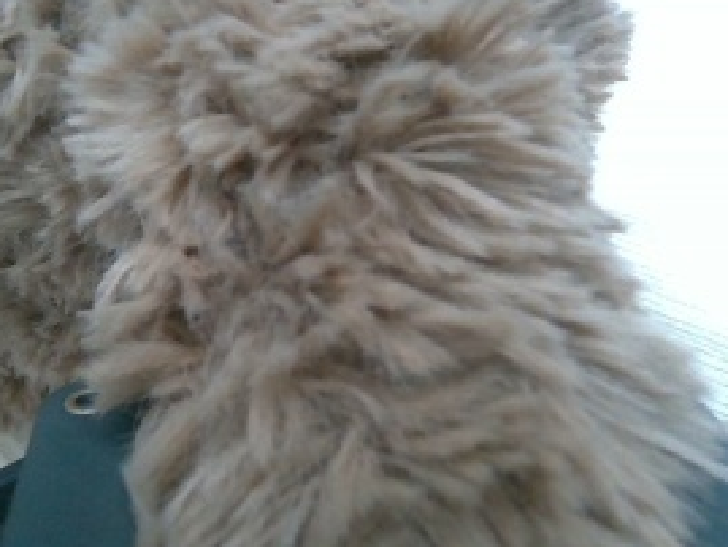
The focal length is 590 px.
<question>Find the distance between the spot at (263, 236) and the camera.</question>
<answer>63 mm.</answer>
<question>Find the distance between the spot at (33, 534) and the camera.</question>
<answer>52 mm.</answer>
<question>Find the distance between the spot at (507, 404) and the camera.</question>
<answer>57 mm.</answer>
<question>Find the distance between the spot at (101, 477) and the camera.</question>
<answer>59 mm.</answer>
